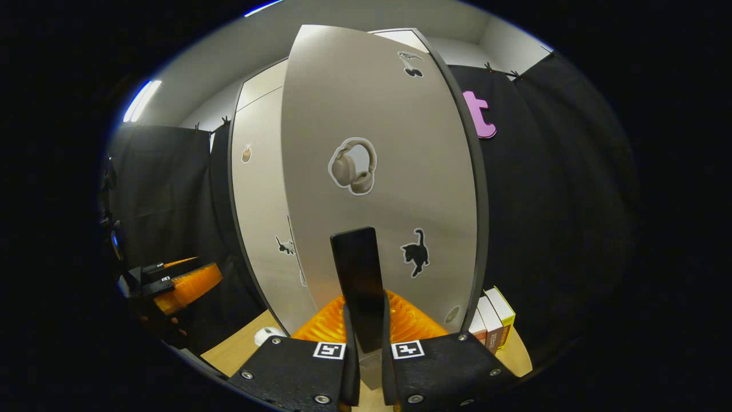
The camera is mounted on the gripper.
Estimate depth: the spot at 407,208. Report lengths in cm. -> 18.3 centimetres
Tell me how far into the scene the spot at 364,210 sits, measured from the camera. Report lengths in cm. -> 16.8 centimetres
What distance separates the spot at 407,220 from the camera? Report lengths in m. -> 0.184 metres
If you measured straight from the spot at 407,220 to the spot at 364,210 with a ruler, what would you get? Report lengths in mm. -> 48 millimetres
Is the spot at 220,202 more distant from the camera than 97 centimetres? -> nope
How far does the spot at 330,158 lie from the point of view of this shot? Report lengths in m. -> 0.153 metres
